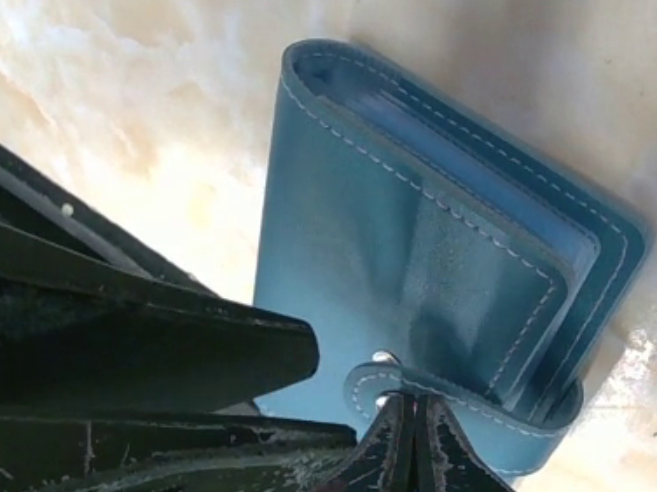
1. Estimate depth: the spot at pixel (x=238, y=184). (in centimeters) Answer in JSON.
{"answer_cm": 20.7}
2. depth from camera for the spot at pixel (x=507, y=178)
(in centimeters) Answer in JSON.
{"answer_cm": 13.7}
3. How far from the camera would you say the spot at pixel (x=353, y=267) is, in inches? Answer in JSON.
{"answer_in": 5.9}
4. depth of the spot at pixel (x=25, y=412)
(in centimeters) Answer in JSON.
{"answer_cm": 10.3}
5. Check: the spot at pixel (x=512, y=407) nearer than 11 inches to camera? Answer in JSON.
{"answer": true}
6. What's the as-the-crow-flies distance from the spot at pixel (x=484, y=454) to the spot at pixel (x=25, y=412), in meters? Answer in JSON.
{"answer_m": 0.085}
